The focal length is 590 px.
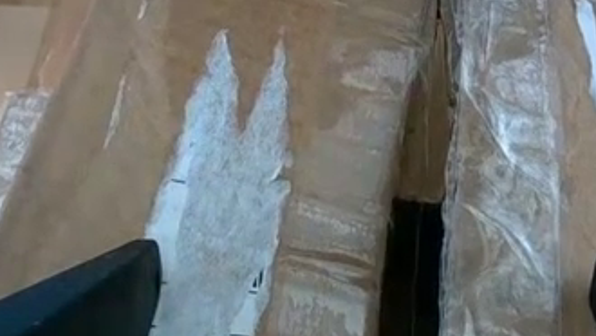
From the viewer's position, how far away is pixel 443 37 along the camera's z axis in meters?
0.14

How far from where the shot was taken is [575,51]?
5.55 inches

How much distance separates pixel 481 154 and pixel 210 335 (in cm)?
6.7

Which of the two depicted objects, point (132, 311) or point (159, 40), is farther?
point (159, 40)

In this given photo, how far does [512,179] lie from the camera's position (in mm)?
122

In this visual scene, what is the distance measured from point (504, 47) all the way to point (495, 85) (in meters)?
0.01

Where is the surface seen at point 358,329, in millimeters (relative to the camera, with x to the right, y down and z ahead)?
(11, 30, 109)

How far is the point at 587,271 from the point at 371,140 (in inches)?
2.05

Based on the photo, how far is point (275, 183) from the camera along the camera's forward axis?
122 mm

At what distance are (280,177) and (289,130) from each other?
0.01m

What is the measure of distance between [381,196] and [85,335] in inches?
2.53

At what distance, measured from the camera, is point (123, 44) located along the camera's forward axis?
136 mm

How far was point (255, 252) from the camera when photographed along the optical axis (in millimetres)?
115

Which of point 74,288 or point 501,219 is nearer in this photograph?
point 74,288

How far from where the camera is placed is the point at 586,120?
0.433ft

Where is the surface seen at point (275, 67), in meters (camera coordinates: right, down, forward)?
(-0.005, -0.023, 0.135)

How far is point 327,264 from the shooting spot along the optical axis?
11.5 centimetres

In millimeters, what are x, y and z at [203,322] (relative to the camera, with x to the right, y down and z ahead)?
(-17, 28, 108)

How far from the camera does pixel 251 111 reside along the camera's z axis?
5.11 inches

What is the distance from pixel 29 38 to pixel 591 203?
0.804 feet

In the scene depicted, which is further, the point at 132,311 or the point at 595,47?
the point at 595,47
